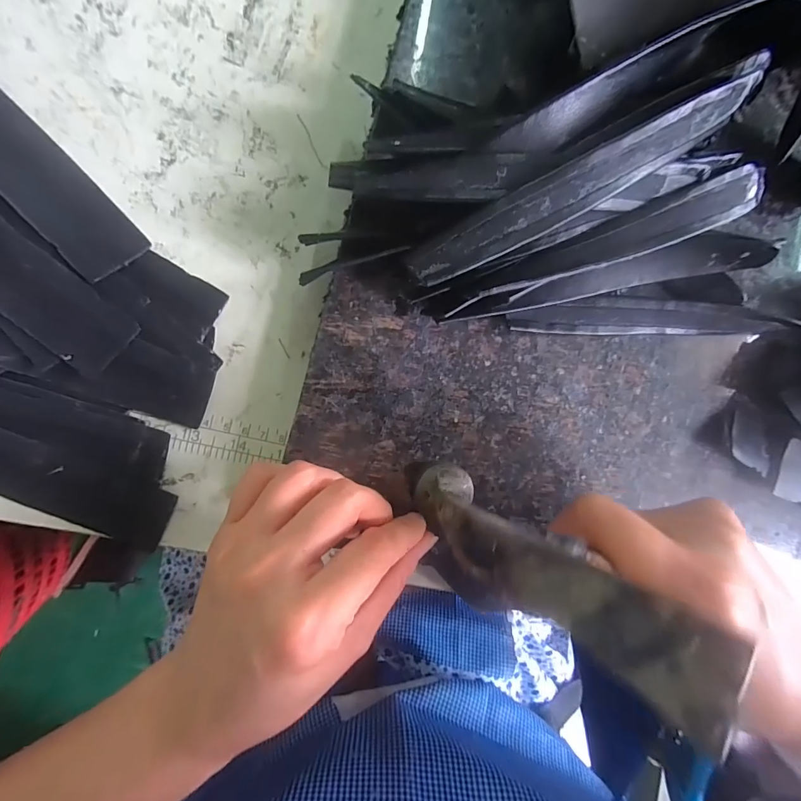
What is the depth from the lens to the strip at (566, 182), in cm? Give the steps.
Edges: (416, 278), (769, 60)
Actual size parallel to the image plane ≈ 18.1 cm
Size in pixels = √((769 − 416)² + (278 − 60)²) = 415 px
Focal length ≈ 410 px
Depth = focal length × actual size / size in pixels = 410 × 18.1 / 415 = 17.9 cm
